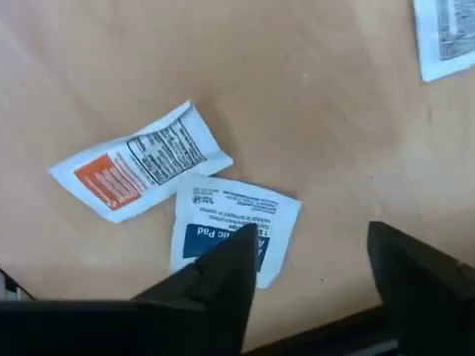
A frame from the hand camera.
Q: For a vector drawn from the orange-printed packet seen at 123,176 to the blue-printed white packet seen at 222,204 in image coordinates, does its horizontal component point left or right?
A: right
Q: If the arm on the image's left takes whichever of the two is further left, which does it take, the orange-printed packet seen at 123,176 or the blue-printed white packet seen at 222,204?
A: the orange-printed packet
